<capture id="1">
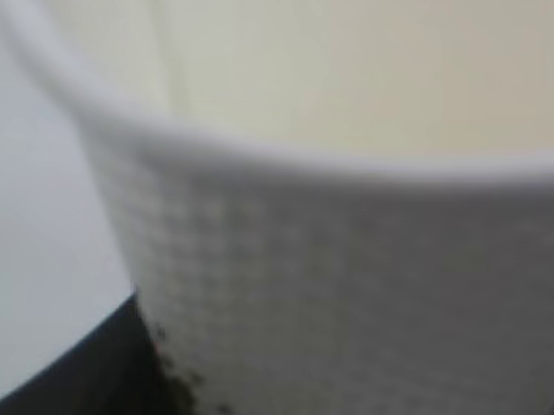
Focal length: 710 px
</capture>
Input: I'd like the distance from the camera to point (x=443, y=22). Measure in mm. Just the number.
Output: 115
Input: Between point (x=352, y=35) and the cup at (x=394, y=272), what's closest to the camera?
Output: cup at (x=394, y=272)
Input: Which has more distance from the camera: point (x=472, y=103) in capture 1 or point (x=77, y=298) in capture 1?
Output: point (x=77, y=298) in capture 1
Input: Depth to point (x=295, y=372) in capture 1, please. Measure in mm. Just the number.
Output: 70
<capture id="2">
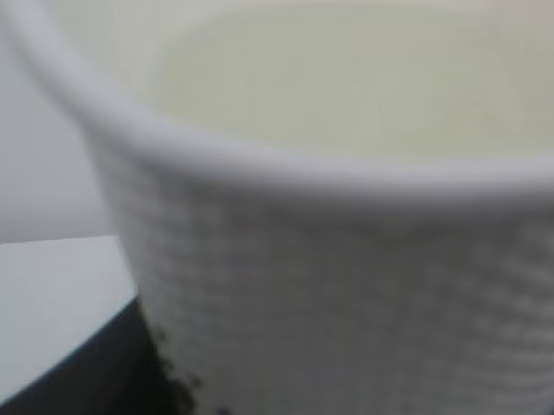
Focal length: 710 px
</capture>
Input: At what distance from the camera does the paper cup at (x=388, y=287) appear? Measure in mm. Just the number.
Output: 62
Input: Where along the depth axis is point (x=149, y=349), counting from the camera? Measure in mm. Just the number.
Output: 98
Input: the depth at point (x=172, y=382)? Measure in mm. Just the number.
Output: 104
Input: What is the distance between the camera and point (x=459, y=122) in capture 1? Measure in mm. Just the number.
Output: 124
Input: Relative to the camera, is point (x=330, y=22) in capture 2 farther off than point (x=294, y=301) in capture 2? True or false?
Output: True.
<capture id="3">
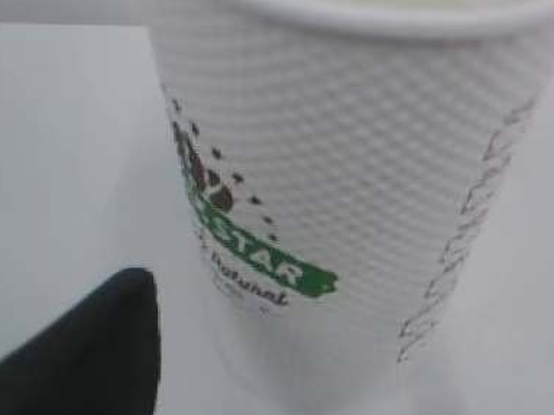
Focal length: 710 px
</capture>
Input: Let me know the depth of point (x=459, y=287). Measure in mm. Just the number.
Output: 197
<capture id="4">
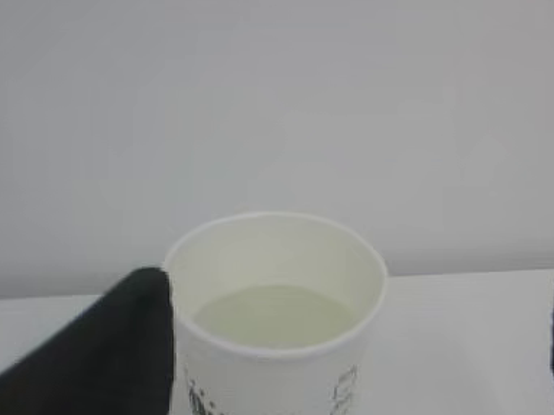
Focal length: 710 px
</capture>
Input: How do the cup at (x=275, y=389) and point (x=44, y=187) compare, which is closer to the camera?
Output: cup at (x=275, y=389)
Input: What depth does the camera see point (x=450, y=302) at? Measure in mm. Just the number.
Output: 435
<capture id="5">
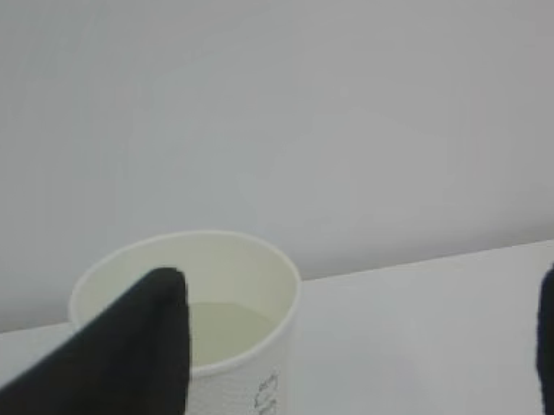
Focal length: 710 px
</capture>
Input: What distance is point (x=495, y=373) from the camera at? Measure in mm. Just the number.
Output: 382
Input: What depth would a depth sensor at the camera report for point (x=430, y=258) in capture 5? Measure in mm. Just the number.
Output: 511
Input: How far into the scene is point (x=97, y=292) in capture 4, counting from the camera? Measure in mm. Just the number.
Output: 482
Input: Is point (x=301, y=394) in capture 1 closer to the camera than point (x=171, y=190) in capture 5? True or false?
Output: True.
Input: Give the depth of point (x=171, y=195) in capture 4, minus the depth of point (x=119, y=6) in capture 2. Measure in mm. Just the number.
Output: 345
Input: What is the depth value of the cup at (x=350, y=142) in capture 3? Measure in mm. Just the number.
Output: 99
